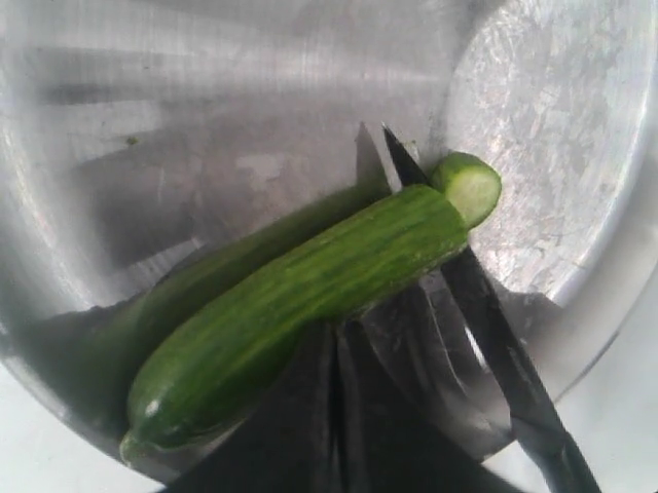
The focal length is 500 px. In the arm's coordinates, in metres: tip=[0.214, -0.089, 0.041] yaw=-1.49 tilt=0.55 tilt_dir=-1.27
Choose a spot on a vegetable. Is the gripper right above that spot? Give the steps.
Vegetable: pixel (307, 303)
Where the gripper would land: (284, 316)
Error right in the image ≈ -0.008 m (measured in the arm's xy plane; from this camera angle, the point appears right of the landing spot)
Error up in the image ≈ 0.017 m
Image right, in the arm's axes = (cos(yaw), sin(yaw)) = (cos(-1.49), sin(-1.49)) = (0.081, -0.997)
Image up, in the arm's axes = (-sin(yaw), cos(yaw)) = (0.997, 0.081)
Move = error right × image right + error up × image up = -0.008 × (0.081, -0.997) + 0.017 × (0.997, 0.081) = (0.016, 0.009) m
Goal = tip + move = (0.214, -0.089) + (0.016, 0.009) = (0.230, -0.080) m
Length of the move = √(0.016² + 0.009²) = 0.018 m
Lined up (within 0.02 m)? 0.018 < 0.02, so yes
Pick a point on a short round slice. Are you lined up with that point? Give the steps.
Short round slice: pixel (468, 185)
Where the gripper would land: (284, 316)
Error right in the image ≈ 0.052 m
Error up in the image ≈ 0.036 m
Image right, in the arm's axes = (cos(yaw), sin(yaw)) = (cos(-1.49), sin(-1.49)) = (0.081, -0.997)
Image up, in the arm's axes = (-sin(yaw), cos(yaw)) = (0.997, 0.081)
Move = error right × image right + error up × image up = 0.052 × (0.081, -0.997) + 0.036 × (0.997, 0.081) = (0.040, -0.049) m
Goal = tip + move = (0.214, -0.089) + (0.040, -0.049) = (0.254, -0.138) m
Length of the move = √(0.040² + (-0.049)²) = 0.063 m
Lined up (within 0.02 m)? 0.063 ≥ 0.02, so no
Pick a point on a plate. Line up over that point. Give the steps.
Plate: pixel (555, 123)
Where the gripper would land: (284, 316)
Error right in the image ≈ 0.104 m
Error up in the image ≈ 0.051 m
Image right, in the arm's axes = (cos(yaw), sin(yaw)) = (cos(-1.49), sin(-1.49)) = (0.081, -0.997)
Image up, in the arm's axes = (-sin(yaw), cos(yaw)) = (0.997, 0.081)
Move = error right × image right + error up × image up = 0.104 × (0.081, -0.997) + 0.051 × (0.997, 0.081) = (0.059, -0.100) m
Goal = tip + move = (0.214, -0.089) + (0.059, -0.100) = (0.273, -0.189) m
Length of the move = √(0.059² + (-0.100)²) = 0.116 m
Lined up already (within 0.02 m)? 0.116 ≥ 0.02, so no
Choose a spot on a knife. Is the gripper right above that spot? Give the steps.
Knife: pixel (483, 307)
Where the gripper would land: (284, 316)
Error right in the image ≈ 0.057 m
Error up in the image ≈ -0.002 m
Image right, in the arm's axes = (cos(yaw), sin(yaw)) = (cos(-1.49), sin(-1.49)) = (0.081, -0.997)
Image up, in the arm's axes = (-sin(yaw), cos(yaw)) = (0.997, 0.081)
Move = error right × image right + error up × image up = 0.057 × (0.081, -0.997) + (-0.002) × (0.997, 0.081) = (0.003, -0.057) m
Goal = tip + move = (0.214, -0.089) + (0.003, -0.057) = (0.217, -0.146) m
Length of the move = √(0.003² + (-0.057)²) = 0.057 m
Lined up (within 0.02 m)? 0.057 ≥ 0.02, so no
